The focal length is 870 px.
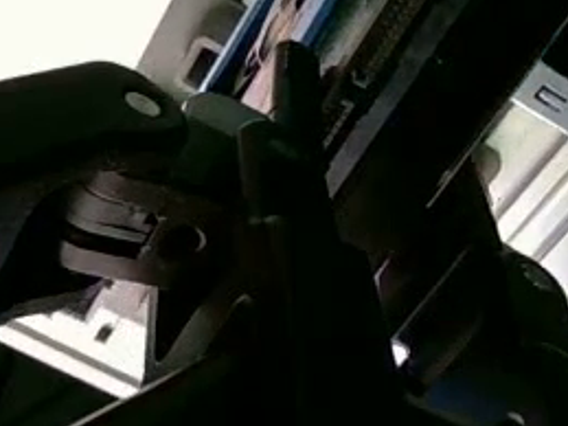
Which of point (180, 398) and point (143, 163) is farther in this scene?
point (143, 163)

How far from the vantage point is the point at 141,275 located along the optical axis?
0.372ft

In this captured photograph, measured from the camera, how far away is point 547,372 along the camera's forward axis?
99 mm

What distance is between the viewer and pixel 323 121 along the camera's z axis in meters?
0.13

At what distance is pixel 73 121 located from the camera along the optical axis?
9.9 cm

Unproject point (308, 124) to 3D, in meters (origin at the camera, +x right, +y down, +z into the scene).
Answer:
(0.003, -0.013, 0.124)

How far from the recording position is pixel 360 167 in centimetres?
13.1

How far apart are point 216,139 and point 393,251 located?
35 millimetres

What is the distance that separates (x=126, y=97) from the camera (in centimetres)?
10.8

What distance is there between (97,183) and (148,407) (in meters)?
0.03

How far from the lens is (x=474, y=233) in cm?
13.0

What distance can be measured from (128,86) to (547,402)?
63 millimetres

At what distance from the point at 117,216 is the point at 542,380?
54 millimetres

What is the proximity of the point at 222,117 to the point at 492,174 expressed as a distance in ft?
1.32

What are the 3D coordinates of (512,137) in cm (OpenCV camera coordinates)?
(13.1, -4.4, 49.7)

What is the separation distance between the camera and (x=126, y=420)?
76 mm

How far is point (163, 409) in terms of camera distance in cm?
7.8

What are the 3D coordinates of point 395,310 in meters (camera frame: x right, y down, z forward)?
(0.017, 0.015, 0.133)

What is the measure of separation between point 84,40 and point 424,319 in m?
0.39
